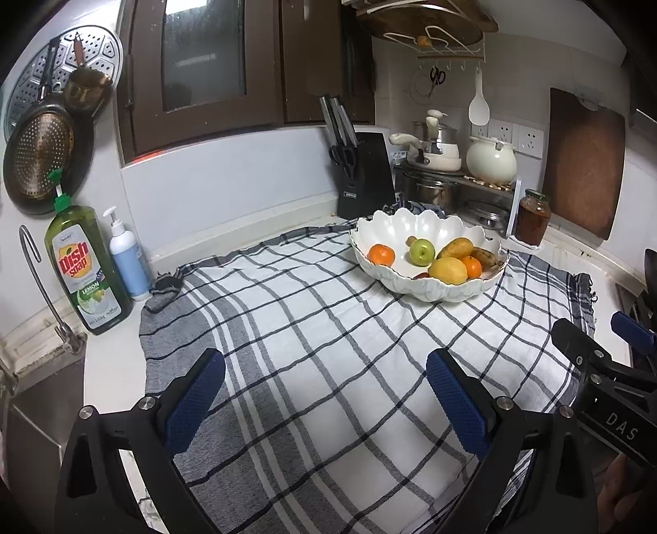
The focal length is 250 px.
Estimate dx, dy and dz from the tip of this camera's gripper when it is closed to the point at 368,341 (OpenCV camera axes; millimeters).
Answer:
(56, 45, 183)

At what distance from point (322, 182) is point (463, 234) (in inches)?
15.41

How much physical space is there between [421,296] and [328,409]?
0.652 ft

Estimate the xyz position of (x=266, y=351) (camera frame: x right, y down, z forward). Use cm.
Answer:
(-7.5, 9.3, 30.6)

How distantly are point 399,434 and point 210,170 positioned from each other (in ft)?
1.814

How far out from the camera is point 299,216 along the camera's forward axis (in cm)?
63.6

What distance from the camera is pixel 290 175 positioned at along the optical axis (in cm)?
58.5

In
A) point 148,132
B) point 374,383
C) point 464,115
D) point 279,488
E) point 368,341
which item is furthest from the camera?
point 464,115

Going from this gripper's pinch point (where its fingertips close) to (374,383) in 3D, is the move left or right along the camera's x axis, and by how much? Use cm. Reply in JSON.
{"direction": "right", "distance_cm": 5.5}

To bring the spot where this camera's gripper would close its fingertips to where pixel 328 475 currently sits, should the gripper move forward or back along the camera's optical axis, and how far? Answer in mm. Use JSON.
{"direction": "forward", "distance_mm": 46}

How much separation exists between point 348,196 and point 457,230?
0.964ft

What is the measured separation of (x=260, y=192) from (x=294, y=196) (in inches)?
3.86

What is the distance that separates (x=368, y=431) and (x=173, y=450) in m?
0.206

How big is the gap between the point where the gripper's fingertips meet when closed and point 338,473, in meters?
0.148

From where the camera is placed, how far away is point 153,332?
1.057ft

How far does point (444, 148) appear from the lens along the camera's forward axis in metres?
0.600

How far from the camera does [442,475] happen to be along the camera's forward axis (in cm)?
16.2

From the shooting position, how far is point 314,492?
0.162 metres

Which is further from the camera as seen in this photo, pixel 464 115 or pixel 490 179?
pixel 464 115

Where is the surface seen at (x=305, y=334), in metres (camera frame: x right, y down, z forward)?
(-0.026, 0.074, 0.329)

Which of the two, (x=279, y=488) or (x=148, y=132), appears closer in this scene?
(x=279, y=488)

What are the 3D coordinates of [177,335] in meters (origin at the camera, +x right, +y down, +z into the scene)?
(-0.220, 0.084, 0.323)

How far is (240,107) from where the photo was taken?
0.444m

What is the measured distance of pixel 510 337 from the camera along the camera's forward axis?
0.289 meters

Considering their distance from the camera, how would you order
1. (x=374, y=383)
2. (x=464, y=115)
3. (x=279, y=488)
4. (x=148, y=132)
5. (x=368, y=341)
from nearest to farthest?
(x=279, y=488) → (x=374, y=383) → (x=368, y=341) → (x=148, y=132) → (x=464, y=115)

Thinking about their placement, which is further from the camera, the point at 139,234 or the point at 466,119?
the point at 466,119

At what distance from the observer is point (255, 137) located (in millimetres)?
484
